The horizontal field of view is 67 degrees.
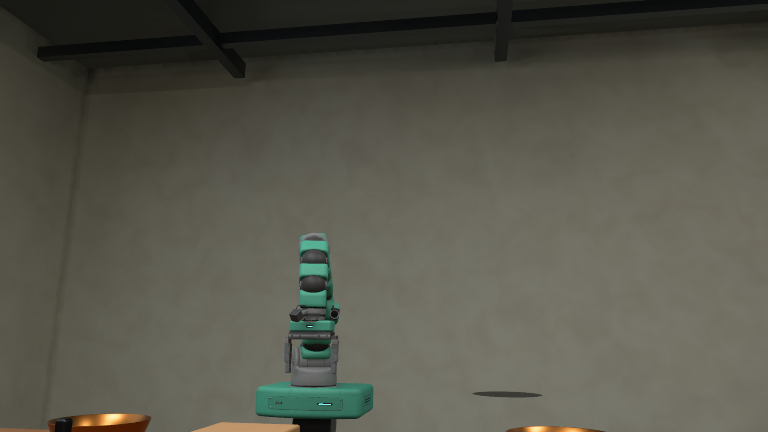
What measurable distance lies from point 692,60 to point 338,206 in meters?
3.86

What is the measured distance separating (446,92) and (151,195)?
134.91 inches

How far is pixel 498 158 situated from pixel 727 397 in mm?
2982

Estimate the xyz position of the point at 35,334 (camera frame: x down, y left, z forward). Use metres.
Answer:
(1.221, 3.591, 5.931)

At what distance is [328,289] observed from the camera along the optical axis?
193.5 cm

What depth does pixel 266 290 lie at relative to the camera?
5.94 meters

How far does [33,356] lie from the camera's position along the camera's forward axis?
19.346 feet

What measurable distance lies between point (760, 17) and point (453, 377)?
4.64 m

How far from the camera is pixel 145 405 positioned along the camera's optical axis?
588.3 centimetres

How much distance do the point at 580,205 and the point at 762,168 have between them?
5.595 feet

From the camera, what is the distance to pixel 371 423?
5505 mm

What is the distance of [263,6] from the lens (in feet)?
18.23

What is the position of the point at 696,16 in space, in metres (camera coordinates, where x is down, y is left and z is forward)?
(-1.961, -3.072, 5.659)

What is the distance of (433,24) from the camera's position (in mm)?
5357

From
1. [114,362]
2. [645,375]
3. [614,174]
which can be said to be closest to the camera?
[645,375]

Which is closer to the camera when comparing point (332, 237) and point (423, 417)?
point (423, 417)

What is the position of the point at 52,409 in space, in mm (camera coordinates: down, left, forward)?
(2026, 3472, 6028)

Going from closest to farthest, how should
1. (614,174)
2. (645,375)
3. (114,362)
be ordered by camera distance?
(645,375) < (614,174) < (114,362)

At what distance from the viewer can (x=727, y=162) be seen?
5.51 metres

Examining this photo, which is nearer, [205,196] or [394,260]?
[394,260]

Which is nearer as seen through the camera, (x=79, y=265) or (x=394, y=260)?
(x=394, y=260)

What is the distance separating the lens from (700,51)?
18.954ft

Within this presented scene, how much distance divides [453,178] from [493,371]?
1935mm
